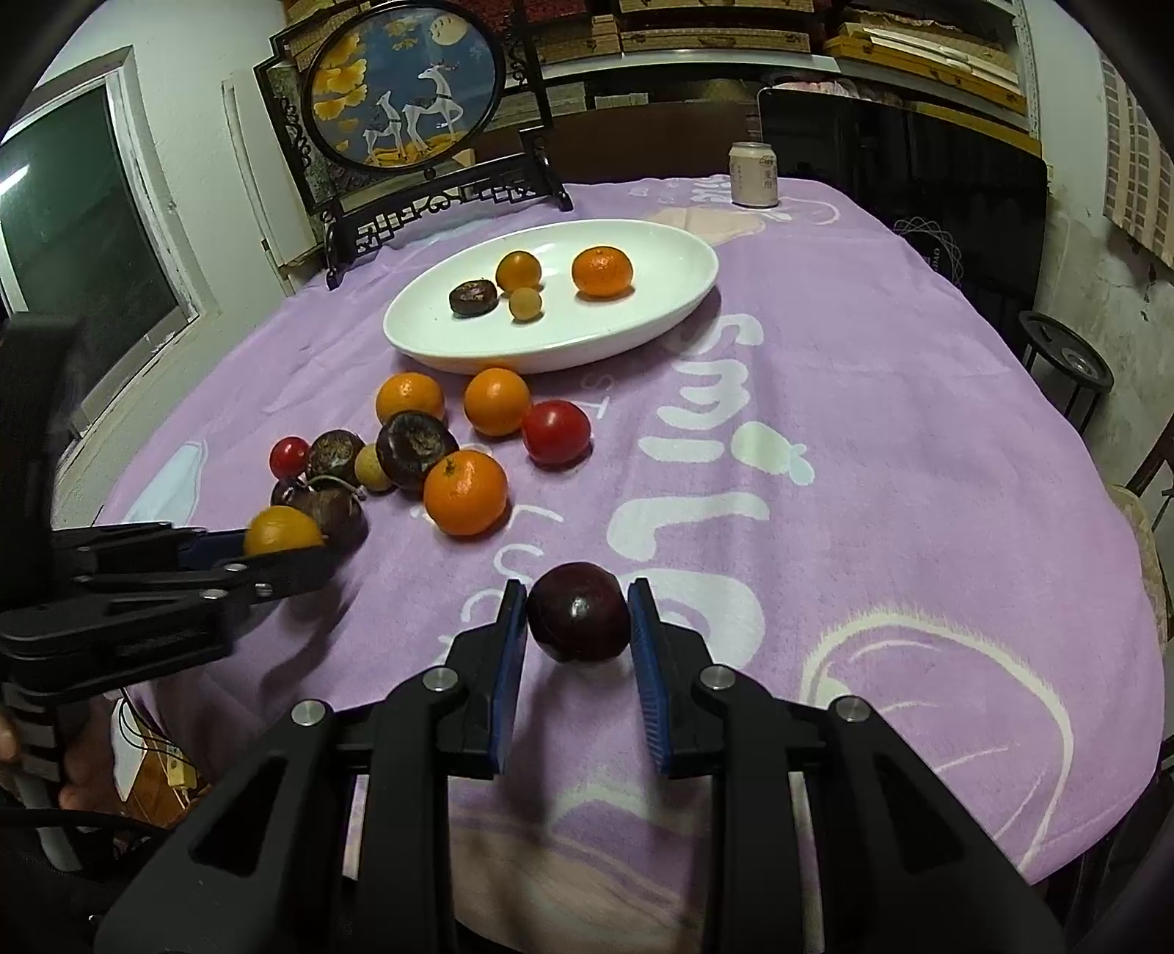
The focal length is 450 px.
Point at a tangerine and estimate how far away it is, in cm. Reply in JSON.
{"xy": [467, 488], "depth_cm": 18.2}
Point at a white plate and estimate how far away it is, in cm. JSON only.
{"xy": [674, 266], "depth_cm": 32.4}
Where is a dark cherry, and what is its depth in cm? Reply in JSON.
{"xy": [577, 607], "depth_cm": 11.2}
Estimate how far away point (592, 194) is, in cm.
62.1
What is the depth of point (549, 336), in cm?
29.2
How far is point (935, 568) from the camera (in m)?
0.13
